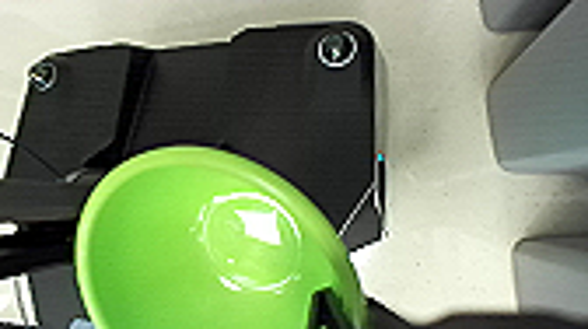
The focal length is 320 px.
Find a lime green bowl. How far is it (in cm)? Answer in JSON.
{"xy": [211, 250], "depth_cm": 16.7}
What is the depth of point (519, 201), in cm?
64.4
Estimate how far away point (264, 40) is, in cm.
49.4
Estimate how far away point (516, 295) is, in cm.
63.1
